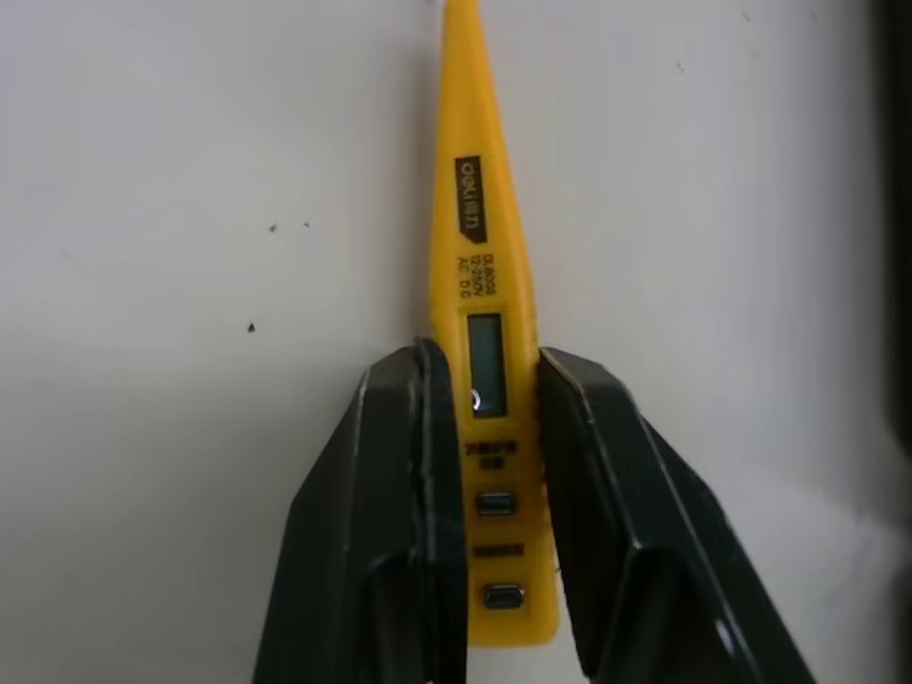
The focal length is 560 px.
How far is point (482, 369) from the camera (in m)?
0.092
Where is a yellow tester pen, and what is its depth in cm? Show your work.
Position in the image: (479, 214)
Edges: (434, 327), (535, 318)
Apparent size = sqrt((535 - 434)^2 + (327 - 318)^2) = 101 px
Physical size ≈ 1.7 cm
Distance from the camera = focal length * physical size / apparent size = 560 * 1.7 / 101 = 9.4 cm
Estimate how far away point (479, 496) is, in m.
0.091
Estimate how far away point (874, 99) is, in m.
0.109
